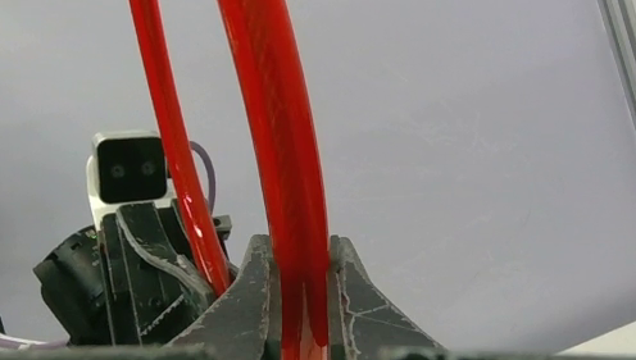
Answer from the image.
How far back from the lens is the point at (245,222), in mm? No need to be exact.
777 mm
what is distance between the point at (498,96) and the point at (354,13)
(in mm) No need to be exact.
238 mm
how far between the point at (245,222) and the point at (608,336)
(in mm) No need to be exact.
547 mm
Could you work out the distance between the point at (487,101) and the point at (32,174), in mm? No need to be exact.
645 mm
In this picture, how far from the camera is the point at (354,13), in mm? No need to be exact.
770 mm
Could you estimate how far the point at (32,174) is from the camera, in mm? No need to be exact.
752 mm
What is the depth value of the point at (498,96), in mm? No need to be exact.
799 mm
